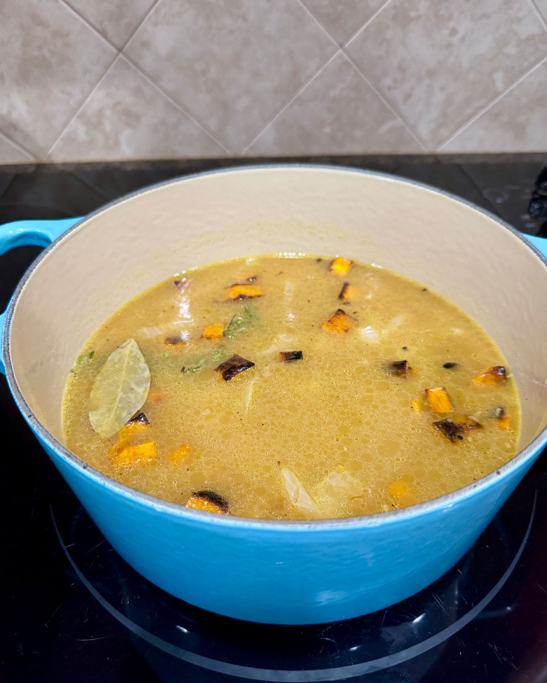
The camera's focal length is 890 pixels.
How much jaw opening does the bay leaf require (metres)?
0.029 m.
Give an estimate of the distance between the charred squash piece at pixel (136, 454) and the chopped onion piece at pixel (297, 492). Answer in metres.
0.080 m.
